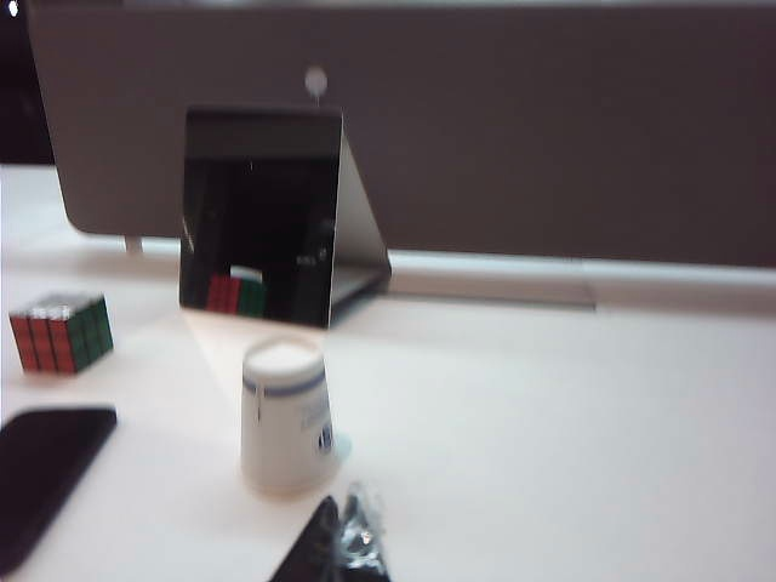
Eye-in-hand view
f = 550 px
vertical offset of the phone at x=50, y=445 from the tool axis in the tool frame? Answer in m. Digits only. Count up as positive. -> -0.22
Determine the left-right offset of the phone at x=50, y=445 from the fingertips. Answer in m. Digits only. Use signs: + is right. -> -0.24
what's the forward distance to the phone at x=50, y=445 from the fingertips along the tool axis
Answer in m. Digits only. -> 0.21
